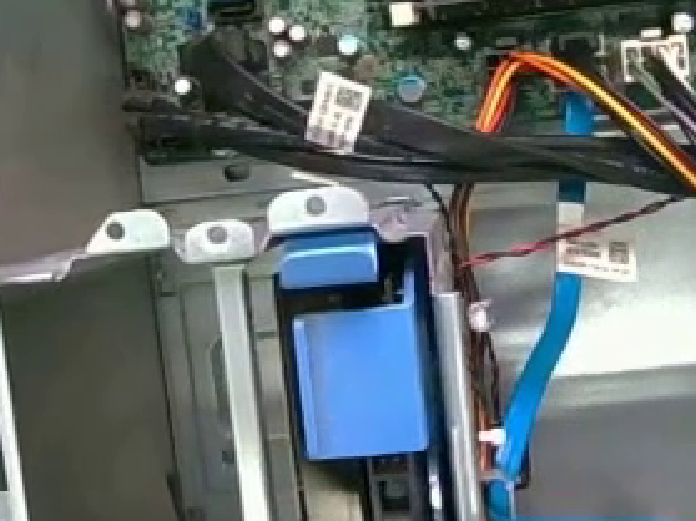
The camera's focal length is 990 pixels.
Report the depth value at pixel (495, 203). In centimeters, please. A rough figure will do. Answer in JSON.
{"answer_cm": 31}
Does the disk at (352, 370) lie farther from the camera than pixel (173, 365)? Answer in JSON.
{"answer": false}
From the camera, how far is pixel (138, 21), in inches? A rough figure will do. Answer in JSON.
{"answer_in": 12}
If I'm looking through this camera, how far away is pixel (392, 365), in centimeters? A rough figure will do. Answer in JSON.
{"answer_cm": 17}
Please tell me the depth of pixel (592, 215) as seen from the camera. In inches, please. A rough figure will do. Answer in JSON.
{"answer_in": 10}
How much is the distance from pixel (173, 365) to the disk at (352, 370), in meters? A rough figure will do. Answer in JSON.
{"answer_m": 0.17}
